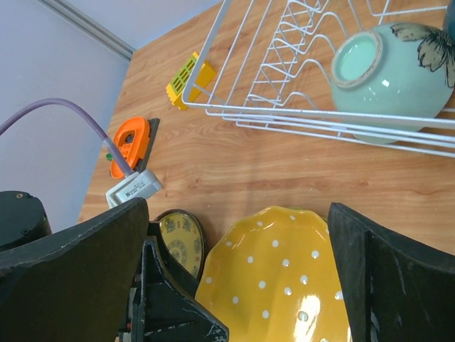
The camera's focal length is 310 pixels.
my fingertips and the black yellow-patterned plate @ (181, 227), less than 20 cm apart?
no

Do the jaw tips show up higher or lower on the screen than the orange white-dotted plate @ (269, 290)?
higher

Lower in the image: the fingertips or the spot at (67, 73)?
the fingertips

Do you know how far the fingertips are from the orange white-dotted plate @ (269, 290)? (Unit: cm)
20.7 cm

